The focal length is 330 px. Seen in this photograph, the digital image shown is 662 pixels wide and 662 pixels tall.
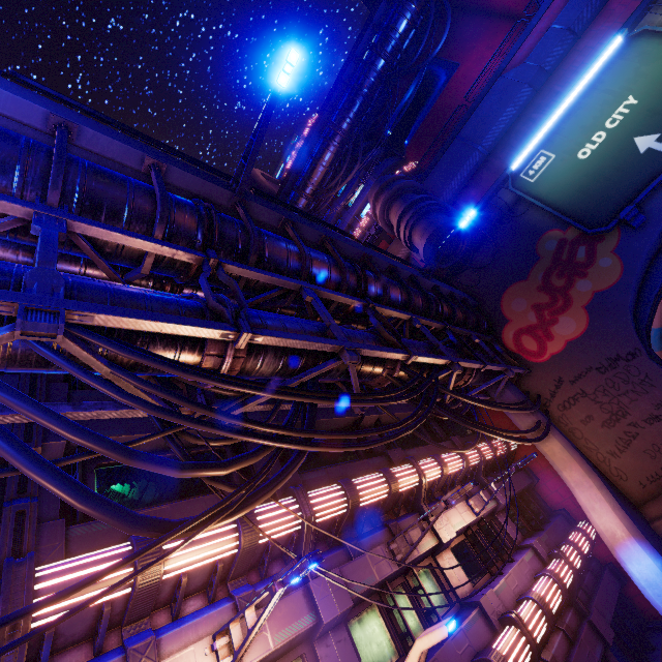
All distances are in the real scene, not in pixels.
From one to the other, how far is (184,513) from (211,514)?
11.9 feet

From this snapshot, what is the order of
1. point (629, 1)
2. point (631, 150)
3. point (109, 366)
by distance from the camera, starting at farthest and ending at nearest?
point (629, 1), point (631, 150), point (109, 366)

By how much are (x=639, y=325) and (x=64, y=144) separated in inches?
855

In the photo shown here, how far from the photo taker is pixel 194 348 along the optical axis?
5.39 meters

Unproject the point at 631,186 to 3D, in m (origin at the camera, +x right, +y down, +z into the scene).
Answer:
(12.71, -6.10, 14.00)

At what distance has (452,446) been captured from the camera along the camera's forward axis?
15.1 metres

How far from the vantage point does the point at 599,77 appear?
1530 centimetres

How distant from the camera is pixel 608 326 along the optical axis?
47.5ft

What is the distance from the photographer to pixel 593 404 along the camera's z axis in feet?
47.6

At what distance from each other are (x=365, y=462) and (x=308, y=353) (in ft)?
19.0

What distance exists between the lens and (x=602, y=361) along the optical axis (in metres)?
14.5

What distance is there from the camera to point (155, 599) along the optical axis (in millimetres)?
5574

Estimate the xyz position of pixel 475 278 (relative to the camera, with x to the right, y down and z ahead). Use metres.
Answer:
(8.26, -2.99, 18.95)

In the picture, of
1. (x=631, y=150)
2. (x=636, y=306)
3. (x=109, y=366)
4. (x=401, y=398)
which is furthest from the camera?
(x=636, y=306)

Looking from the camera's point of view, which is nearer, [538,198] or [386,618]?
[386,618]

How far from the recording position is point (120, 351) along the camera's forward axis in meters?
4.30

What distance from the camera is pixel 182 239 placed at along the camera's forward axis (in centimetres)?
662

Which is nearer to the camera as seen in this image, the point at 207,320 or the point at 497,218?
the point at 207,320

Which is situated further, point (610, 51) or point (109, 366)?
point (610, 51)

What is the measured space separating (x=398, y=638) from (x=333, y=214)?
41.8 metres

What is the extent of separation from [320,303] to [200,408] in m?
4.01

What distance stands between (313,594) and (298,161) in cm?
4271

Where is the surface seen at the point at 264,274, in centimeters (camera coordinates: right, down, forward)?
(-151, -128, 750)
